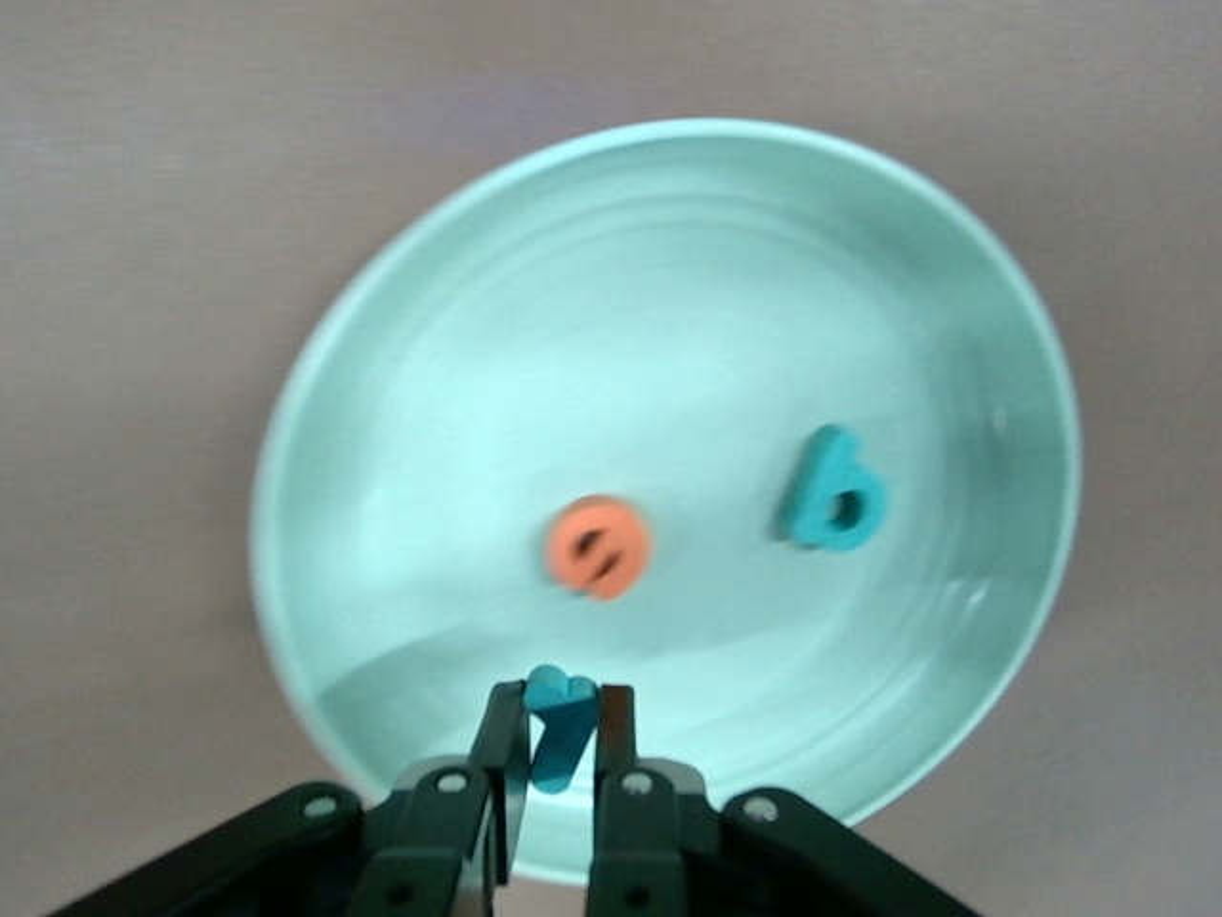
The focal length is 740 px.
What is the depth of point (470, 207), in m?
0.146
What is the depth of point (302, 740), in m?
0.208
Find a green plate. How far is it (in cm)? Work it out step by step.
Position in the image: (457, 365)
Edges: (264, 445), (1078, 487)
Apparent size = √((1078 − 264)² + (487 − 445)²) = 815 px
True size ≈ 19.3 cm
Distance = focal length × true size ÷ apparent size = 740 × 19.3 ÷ 815 = 17.5 cm
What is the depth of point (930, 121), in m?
0.177
